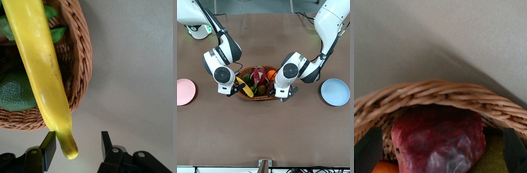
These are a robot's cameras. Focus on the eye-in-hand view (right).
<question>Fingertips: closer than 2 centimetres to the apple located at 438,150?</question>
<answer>Yes</answer>
